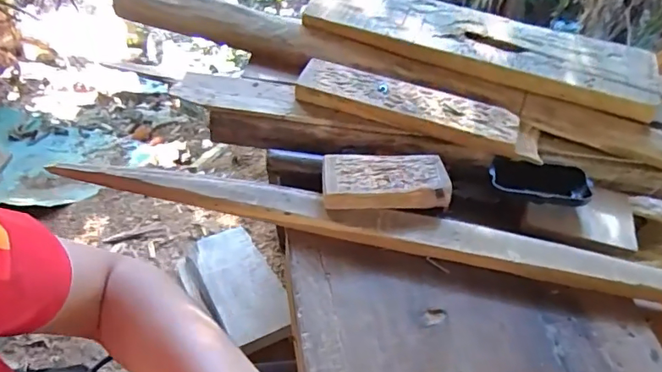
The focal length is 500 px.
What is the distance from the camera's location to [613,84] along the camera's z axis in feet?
1.988

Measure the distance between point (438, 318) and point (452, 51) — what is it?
0.337 m

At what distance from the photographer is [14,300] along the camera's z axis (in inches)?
13.21

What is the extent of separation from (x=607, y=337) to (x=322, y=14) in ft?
1.655

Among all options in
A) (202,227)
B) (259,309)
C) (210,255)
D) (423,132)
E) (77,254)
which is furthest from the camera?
(202,227)

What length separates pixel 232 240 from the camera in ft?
4.680

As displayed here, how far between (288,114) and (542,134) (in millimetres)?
313

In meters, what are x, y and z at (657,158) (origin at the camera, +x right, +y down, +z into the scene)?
(0.379, -0.032, 0.582)

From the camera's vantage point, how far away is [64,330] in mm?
400

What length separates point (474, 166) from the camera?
61.0 centimetres

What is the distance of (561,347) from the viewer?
48.6cm

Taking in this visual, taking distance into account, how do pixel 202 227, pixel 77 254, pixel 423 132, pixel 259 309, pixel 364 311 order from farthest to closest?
pixel 202 227
pixel 259 309
pixel 423 132
pixel 364 311
pixel 77 254

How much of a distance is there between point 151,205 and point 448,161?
135.7 centimetres

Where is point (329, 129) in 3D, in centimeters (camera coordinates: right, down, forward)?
(-0.2, -6.9, 61.7)

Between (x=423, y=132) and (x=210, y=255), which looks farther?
(x=210, y=255)

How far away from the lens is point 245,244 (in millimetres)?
1409

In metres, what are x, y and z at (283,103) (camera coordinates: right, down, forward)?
(-0.060, -0.104, 0.631)

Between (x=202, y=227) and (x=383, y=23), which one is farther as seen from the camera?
(x=202, y=227)

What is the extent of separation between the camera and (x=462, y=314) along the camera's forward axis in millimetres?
506

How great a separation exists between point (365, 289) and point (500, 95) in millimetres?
307

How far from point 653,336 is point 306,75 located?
0.475 meters

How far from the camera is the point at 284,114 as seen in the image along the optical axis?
622 millimetres

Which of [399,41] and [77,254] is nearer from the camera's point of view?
[77,254]
